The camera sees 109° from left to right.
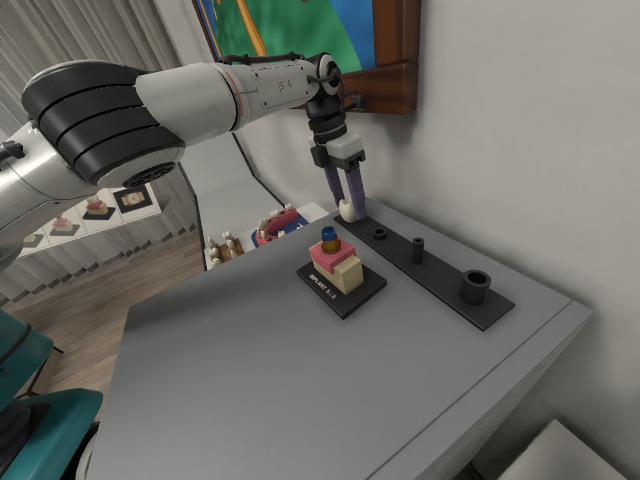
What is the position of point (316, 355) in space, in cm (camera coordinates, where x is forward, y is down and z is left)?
(32.0, 16.1, 0.5)

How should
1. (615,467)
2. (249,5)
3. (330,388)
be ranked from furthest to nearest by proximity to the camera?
(249,5), (615,467), (330,388)

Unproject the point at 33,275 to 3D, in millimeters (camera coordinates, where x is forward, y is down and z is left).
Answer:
(2344, 362, 2919)

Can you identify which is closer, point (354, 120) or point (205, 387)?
point (205, 387)

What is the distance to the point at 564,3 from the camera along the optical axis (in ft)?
0.725

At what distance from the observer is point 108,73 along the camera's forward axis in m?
0.172

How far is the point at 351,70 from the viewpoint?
486 millimetres

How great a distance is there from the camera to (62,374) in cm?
159.9

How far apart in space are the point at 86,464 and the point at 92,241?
2.910 m

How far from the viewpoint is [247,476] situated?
0.772 feet

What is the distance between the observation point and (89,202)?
673 millimetres

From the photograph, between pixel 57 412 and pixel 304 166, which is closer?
pixel 57 412

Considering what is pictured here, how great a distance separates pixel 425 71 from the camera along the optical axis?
36.8 centimetres

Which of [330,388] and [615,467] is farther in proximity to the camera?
[615,467]

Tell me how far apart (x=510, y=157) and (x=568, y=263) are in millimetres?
162

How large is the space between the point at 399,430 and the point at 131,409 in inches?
13.71

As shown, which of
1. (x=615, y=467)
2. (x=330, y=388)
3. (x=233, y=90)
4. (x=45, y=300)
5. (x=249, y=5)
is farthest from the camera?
(x=45, y=300)

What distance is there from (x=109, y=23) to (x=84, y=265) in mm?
2310

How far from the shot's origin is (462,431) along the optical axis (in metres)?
0.229

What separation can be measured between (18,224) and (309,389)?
345 mm

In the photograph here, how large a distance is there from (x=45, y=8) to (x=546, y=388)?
11.157ft

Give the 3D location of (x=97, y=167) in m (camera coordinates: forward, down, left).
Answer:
(0.178, -0.056, 0.172)

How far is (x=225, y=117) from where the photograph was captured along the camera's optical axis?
23.6 cm
